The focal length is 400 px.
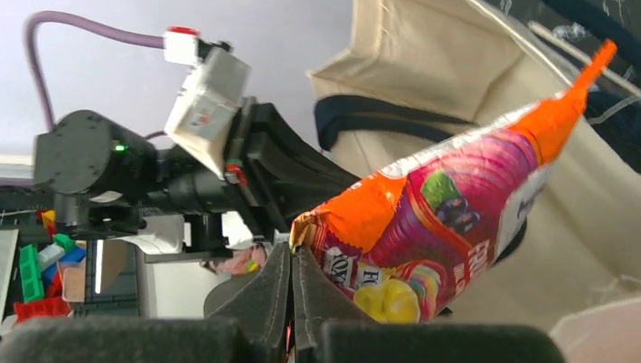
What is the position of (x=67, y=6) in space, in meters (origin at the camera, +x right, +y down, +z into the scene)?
(-0.340, -0.235, 0.514)

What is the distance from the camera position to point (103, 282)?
2.866 ft

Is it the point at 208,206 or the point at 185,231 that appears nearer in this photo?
the point at 208,206

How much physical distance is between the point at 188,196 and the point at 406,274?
7.75 inches

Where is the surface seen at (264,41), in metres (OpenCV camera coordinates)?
(-0.093, -0.229, 0.650)

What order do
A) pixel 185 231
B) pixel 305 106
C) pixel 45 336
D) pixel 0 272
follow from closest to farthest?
pixel 45 336 < pixel 185 231 < pixel 305 106 < pixel 0 272

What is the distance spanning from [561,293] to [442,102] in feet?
0.798

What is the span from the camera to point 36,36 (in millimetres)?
525

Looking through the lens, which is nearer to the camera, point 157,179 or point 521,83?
point 157,179

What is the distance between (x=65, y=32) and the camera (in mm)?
535

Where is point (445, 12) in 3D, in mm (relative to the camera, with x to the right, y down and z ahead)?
(117, -159, 384)

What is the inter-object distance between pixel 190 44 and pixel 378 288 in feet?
0.604

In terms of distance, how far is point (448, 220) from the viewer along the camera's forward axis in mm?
148

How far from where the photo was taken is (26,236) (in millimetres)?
2412

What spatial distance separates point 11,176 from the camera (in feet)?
1.990

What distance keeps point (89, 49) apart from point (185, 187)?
0.410m

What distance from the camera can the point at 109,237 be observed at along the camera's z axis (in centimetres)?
31.7

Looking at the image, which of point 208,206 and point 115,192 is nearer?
point 115,192

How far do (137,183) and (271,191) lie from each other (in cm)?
9.5

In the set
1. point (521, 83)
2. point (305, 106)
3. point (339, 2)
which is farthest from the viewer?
point (305, 106)

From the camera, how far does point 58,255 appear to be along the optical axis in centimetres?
224.1

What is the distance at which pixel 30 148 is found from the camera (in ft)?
2.072

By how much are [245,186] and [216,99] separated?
0.226 ft
